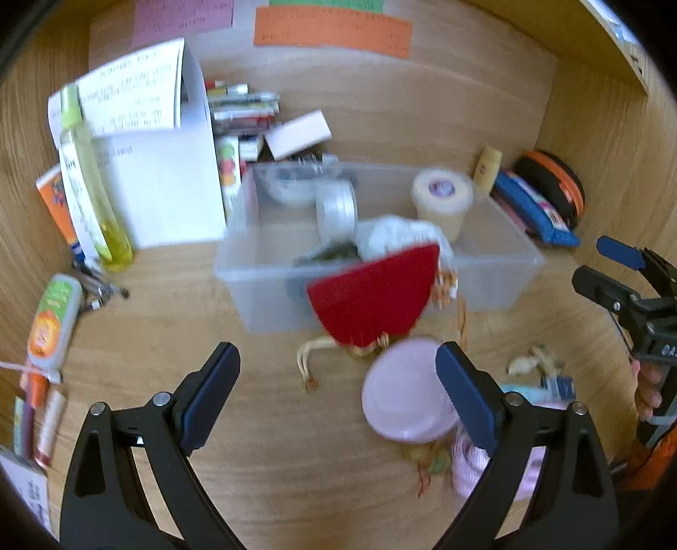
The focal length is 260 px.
[request] How much larger is the depth of the cream tape roll at column 442, row 196 than that of the red pouch at column 372, row 296? Answer in cm.
[reply] About 9.4 cm further away.
[request] The folded paper sheet at column 160, row 169 and the pink round lid at column 402, row 394: which one is nearer to the camera?
[reply] Looks like the pink round lid.
[request] Which has the larger depth value, the spot at column 152, row 224 or the spot at column 426, row 429?
[reply] The spot at column 152, row 224.
[request] Estimate the distance between the camera and the white cloth pouch at column 397, row 232. Answer in cm.
[reply] It's 22.4 cm away.
[request] From the camera, how far is the spot at column 381, row 233? Answer in cm.
[reply] Close to 22.7 cm.
[request] What's the distance between the pink round lid at column 402, row 394 and the cream tape roll at column 442, row 196? Answer in cm.
[reply] The distance is about 19.4 cm.
[request] What distance separates the spot at column 341, row 470 from the camera? Answer in cm.
[reply] Somewhere near 12.8 cm.
